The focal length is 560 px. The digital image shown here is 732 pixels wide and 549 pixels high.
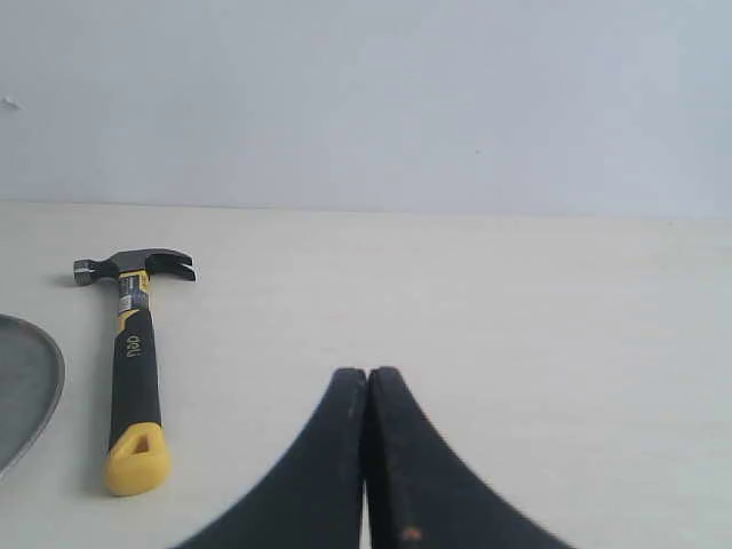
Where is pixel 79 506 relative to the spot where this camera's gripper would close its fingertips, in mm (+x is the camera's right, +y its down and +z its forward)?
(-161, 108, 198)

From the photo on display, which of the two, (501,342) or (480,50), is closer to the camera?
(501,342)

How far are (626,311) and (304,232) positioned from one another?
0.338m

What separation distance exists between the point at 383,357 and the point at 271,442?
4.55 inches

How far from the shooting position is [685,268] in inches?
22.95

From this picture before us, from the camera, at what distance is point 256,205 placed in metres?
0.701

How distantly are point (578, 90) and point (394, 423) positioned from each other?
58.8 cm

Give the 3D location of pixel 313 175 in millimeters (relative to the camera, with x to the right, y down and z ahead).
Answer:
(-60, -91, 674)

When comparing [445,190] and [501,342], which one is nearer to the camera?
[501,342]

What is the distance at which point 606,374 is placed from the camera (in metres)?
0.432

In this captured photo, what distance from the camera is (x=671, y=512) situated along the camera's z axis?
0.326m

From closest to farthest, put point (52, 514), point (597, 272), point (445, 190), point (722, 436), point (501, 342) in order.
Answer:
point (52, 514) < point (722, 436) < point (501, 342) < point (597, 272) < point (445, 190)

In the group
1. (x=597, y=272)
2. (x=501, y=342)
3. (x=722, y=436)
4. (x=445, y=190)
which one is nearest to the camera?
(x=722, y=436)

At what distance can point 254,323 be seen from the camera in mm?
482

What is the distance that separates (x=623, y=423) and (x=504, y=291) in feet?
0.571

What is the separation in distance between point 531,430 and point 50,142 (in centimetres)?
62.6

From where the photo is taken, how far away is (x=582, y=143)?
0.630m

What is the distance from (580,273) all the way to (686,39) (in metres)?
0.256

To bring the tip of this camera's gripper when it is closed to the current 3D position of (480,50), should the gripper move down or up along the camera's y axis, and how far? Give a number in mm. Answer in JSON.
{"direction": "up", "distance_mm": 241}

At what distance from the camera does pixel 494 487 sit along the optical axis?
13.29 inches

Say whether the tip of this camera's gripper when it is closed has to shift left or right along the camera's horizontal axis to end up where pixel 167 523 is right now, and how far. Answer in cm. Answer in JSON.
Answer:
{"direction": "left", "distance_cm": 10.9}

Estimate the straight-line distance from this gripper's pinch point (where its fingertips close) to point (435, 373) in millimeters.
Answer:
319

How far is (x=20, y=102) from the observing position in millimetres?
661

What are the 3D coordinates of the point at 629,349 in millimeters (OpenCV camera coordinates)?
(215, 79, 460)

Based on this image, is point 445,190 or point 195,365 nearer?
point 195,365

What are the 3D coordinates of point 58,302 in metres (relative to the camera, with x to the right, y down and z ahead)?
(-0.267, 0.044, 0.497)

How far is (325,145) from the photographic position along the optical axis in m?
0.653
